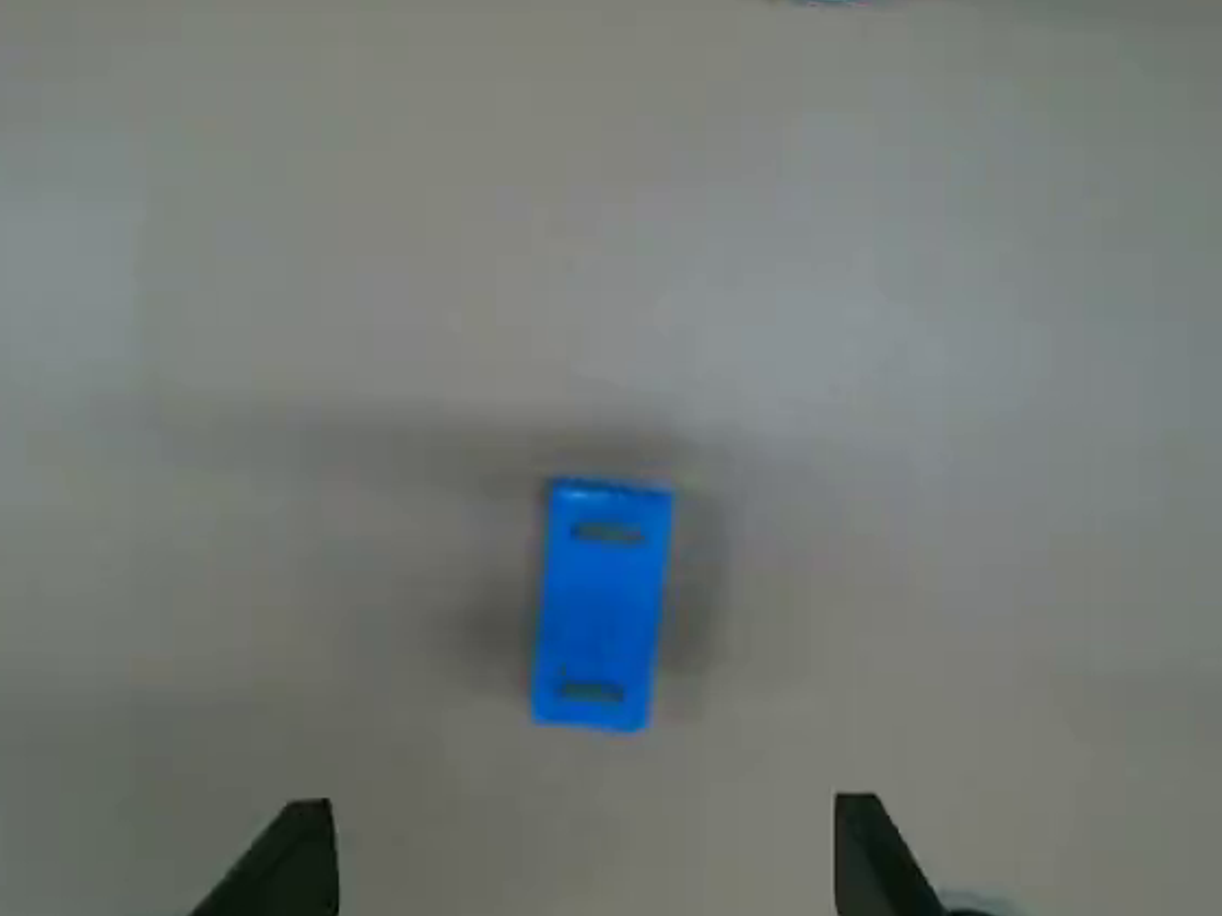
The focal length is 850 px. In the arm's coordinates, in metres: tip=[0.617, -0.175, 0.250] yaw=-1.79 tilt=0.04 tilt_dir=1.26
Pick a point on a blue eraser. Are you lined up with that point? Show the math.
Blue eraser: at (608, 527)
Spot straight below the gripper: (642, 576)
Error right in the picture: about -0.015 m
Error up in the picture: about 0.021 m
Picture right, in the arm's axes = (cos(yaw), sin(yaw)) = (cos(-1.79), sin(-1.79)) = (-0.217, -0.976)
Picture up, in the arm's axes = (-sin(yaw), cos(yaw)) = (0.976, -0.217)
Move = error right * picture right + error up * picture up = -0.015 * (-0.217, -0.976) + 0.021 * (0.976, -0.217) = (0.024, 0.010) m
Goal = tip + move = (0.617, -0.175) + (0.024, 0.010) = (0.641, -0.165) m
Distance to move = sqrt(0.024^2 + 0.010^2) = 0.026 m
Lined up (within 0.02 m)? 0.026 >= 0.02, so no
